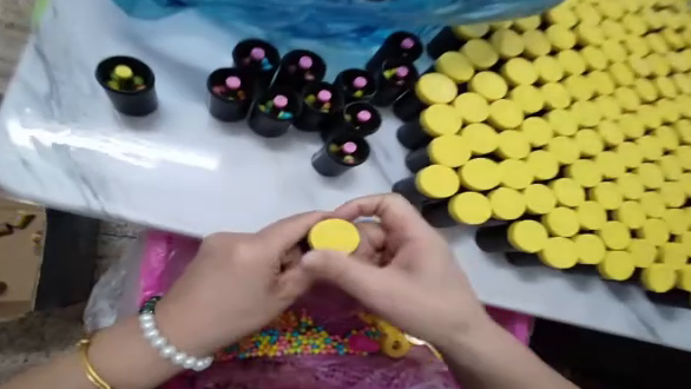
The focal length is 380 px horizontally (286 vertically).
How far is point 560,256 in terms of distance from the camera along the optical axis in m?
0.303

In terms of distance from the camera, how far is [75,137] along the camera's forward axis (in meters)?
0.236

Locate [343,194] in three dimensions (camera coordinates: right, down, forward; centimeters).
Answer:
(-0.2, 0.1, 29.3)

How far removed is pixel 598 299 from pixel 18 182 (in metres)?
0.478

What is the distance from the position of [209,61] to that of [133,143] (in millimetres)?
102

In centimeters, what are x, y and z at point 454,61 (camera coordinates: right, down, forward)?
(8.3, -13.4, 31.5)

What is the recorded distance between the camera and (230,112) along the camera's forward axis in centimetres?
27.4

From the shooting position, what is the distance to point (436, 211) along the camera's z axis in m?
0.316

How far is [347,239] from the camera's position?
0.778ft

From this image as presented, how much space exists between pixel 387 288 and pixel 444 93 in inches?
7.90

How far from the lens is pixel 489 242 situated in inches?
13.10

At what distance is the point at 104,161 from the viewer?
0.237 m

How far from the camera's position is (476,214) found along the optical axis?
28.0 centimetres

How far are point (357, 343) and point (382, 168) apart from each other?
0.258m

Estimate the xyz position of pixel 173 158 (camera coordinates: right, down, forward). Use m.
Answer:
(-0.117, -0.032, 0.254)

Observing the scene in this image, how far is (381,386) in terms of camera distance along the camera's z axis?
332mm

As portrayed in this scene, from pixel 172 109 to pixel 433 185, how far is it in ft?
0.642
